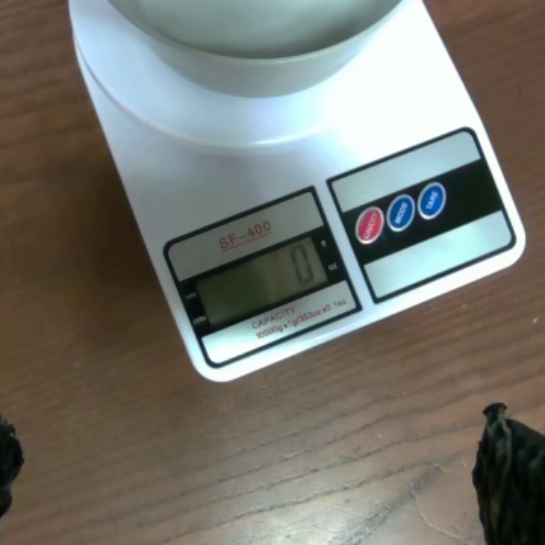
> Using the wrist camera's axes, express the position of the display near [265, 280] relative to the scale near [323, 203] as left/right, up/down and forward/back distances.
left: 2.4 cm, down: 3.2 cm, back: 0.3 cm
> Would you say the display is wider than 1 cm? Yes or no?
yes
